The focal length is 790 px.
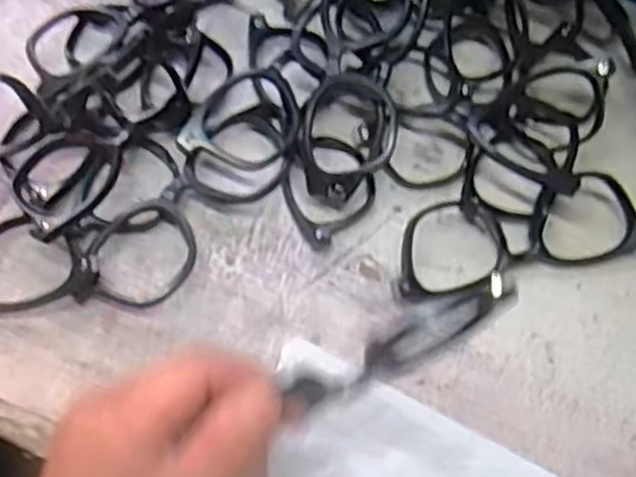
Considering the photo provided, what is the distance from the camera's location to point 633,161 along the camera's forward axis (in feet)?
1.43

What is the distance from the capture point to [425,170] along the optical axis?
427 mm

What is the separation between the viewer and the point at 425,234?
40.9 centimetres

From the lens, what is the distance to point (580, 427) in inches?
14.81

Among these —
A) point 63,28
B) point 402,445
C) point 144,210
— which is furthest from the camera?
point 63,28

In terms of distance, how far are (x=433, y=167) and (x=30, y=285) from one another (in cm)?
21.8

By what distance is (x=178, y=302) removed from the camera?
387 millimetres

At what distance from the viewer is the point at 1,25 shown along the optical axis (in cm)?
44.8

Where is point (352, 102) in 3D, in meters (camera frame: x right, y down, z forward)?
(0.020, -0.077, 0.444)

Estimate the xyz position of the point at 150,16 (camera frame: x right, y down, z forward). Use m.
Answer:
(-0.093, -0.123, 0.435)

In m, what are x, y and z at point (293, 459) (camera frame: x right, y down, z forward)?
(-0.011, 0.100, 0.356)

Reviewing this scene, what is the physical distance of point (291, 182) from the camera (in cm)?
41.4

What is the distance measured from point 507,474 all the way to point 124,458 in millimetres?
187

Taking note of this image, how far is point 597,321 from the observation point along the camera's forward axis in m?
0.40

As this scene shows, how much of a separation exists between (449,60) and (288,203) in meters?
0.13

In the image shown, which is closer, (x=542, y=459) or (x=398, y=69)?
(x=542, y=459)

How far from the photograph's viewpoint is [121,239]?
0.40 metres

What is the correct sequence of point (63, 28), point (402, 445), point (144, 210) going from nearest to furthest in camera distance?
point (402, 445) → point (144, 210) → point (63, 28)

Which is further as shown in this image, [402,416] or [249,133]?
[249,133]

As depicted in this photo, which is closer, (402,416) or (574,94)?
(402,416)

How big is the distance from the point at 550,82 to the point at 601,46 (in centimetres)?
4.9

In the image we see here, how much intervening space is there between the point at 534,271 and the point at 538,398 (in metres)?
0.07

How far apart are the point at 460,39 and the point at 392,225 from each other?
131 millimetres
